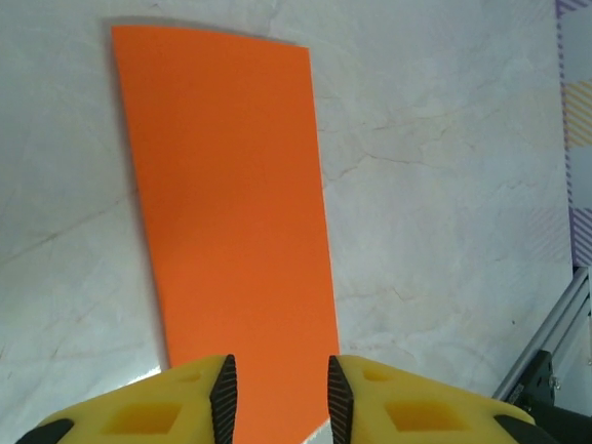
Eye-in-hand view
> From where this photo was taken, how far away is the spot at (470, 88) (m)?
0.328 m.
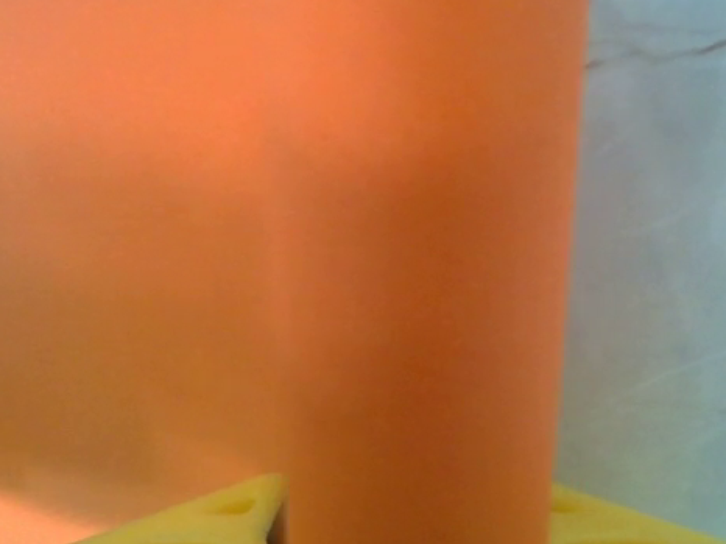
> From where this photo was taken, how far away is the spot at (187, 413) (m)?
0.112 m.
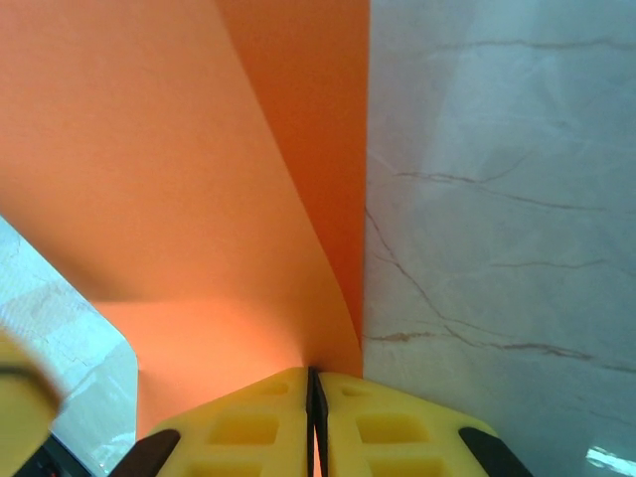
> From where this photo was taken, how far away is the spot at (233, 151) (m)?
0.072 m.
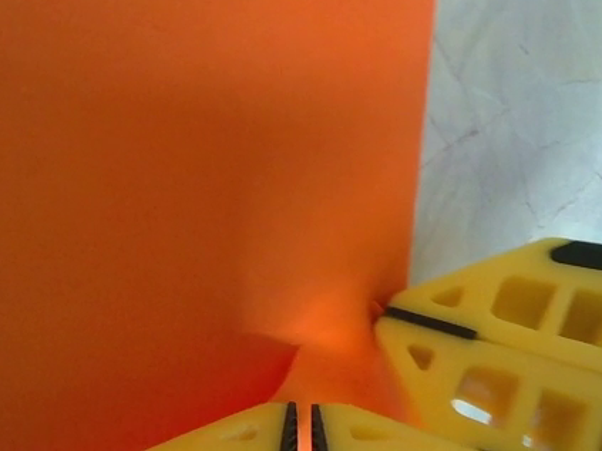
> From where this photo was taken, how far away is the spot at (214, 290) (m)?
0.089 m.
